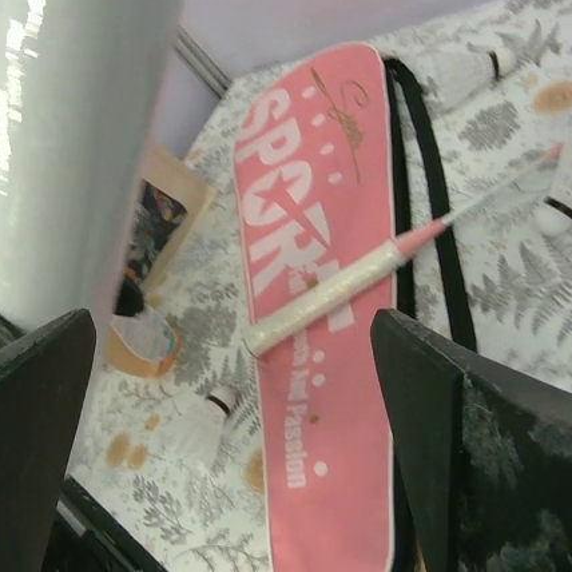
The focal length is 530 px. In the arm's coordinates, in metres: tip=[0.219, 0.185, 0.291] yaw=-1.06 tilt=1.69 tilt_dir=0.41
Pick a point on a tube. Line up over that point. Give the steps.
Tube: at (83, 4)
Spot straight below the gripper: below the picture
Gap right in the picture ≈ 0.012 m
Gap up in the picture ≈ 0.061 m
Picture right, in the arm's axes = (cos(yaw), sin(yaw)) = (cos(-1.06), sin(-1.06)) = (0.489, -0.872)
Picture up, in the arm's axes = (-sin(yaw), cos(yaw)) = (0.872, 0.489)
Move = gap right · picture right + gap up · picture up = 0.012 · (0.489, -0.872) + 0.061 · (0.872, 0.489) = (0.059, 0.019) m
Target = tip + move = (0.219, 0.185) + (0.059, 0.019) = (0.278, 0.204) m
Distance to move = √(0.059² + 0.019²) = 0.062 m
Lined up before the move (within 0.02 m)? 0.062 ≥ 0.02, so no
